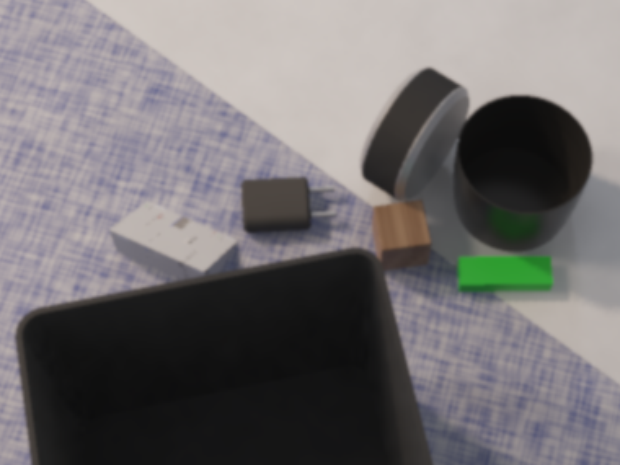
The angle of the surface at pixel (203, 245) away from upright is 52°.
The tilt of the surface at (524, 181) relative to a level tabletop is 0°.
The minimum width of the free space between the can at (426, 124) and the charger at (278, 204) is 2cm.
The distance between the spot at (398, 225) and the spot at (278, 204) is 8cm.
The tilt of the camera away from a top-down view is 27°.
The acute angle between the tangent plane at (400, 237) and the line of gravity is 90°.
